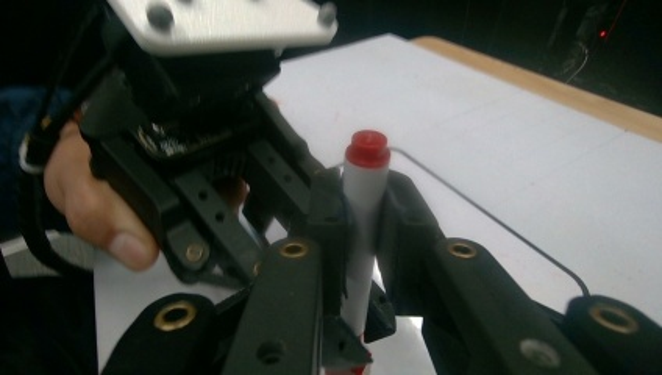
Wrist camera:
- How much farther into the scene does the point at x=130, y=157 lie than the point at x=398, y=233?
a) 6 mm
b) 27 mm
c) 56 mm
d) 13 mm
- c)
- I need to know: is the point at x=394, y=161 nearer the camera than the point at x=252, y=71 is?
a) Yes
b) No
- b)
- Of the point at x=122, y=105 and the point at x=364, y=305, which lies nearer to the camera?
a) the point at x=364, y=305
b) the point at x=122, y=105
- a)
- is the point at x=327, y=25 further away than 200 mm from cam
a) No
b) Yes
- a)
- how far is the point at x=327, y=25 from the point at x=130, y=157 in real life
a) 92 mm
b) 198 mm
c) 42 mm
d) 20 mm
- a)
